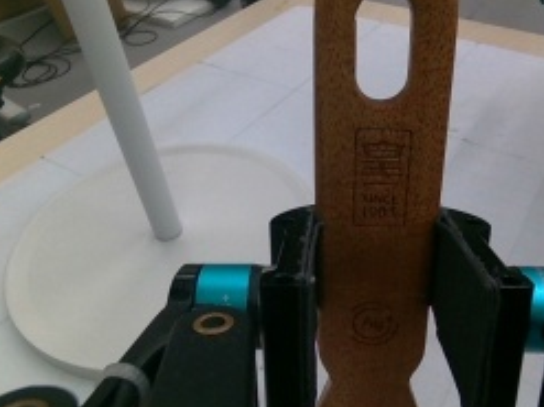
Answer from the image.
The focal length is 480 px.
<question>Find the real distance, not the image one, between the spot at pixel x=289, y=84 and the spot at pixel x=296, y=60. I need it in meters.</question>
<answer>0.056</answer>
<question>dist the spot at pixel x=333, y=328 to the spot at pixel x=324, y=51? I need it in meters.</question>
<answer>0.053</answer>
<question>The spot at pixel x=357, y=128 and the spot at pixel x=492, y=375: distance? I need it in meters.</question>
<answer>0.048</answer>
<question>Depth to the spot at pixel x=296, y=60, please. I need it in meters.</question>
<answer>0.541</answer>
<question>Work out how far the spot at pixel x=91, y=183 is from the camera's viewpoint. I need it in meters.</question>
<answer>0.388</answer>
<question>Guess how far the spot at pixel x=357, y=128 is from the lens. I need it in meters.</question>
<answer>0.088</answer>
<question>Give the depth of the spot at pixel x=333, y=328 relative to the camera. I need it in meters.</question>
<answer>0.093</answer>
